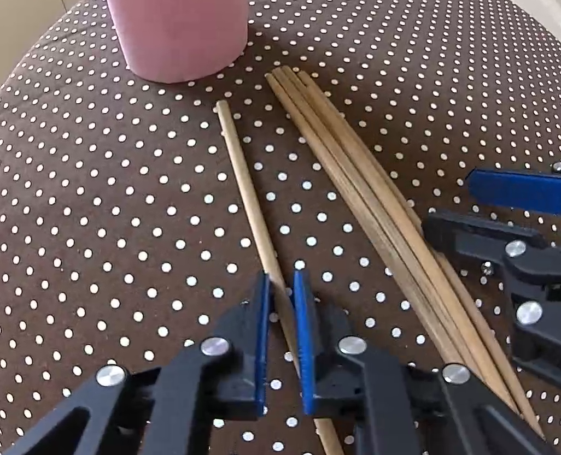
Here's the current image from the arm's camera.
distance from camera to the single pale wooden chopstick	142 millimetres
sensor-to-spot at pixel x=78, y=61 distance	174 millimetres
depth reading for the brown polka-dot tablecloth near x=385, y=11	210 millimetres
